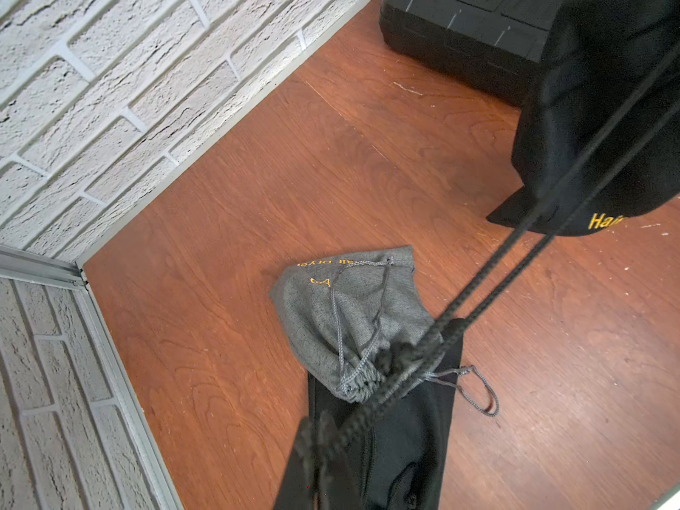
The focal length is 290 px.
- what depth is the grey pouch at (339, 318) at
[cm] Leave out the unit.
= 24.9
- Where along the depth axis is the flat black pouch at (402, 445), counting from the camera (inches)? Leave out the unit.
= 12.8
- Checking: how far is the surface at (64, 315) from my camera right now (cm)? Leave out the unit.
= 45.7
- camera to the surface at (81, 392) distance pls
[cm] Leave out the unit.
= 39.9
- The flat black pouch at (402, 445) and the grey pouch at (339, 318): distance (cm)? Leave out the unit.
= 18.3
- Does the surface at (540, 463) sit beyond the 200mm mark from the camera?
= yes
